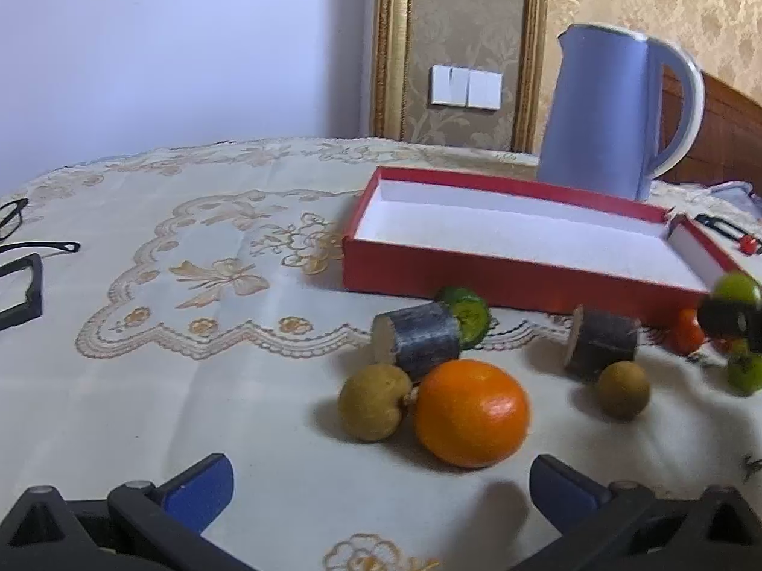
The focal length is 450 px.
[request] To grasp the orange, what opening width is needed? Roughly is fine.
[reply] I'd estimate 43 mm.
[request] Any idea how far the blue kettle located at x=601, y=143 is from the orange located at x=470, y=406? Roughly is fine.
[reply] It's about 438 mm.
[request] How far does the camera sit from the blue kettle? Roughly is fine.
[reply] Roughly 433 mm.
